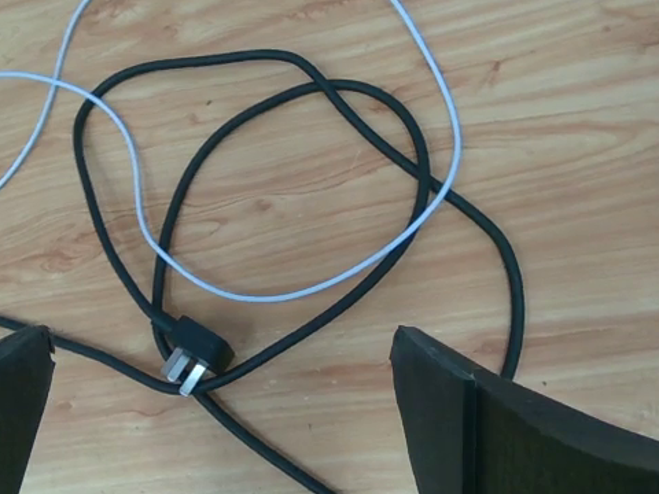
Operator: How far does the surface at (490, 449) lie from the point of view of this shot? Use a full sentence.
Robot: Seen from the camera, the surface at (490, 449) lies at a depth of 9.6 cm.
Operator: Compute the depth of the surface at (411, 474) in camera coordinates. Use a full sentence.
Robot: The surface at (411, 474) lies at roughly 33.1 cm from the camera.
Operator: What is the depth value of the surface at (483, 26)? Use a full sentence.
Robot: The surface at (483, 26) has a depth from the camera of 40.0 cm.
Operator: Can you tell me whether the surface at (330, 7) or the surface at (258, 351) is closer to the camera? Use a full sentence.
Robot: Looking at the surface at (330, 7) and the surface at (258, 351), what sits nearer the lens is the surface at (258, 351).
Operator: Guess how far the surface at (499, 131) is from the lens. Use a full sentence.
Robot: From the look of it, the surface at (499, 131) is 38.0 cm from the camera.
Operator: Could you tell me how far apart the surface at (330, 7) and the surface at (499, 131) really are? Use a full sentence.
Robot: The distance from the surface at (330, 7) to the surface at (499, 131) is 14.4 cm.
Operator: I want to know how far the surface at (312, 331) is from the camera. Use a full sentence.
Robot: The distance from the camera to the surface at (312, 331) comes out to 34.7 cm.
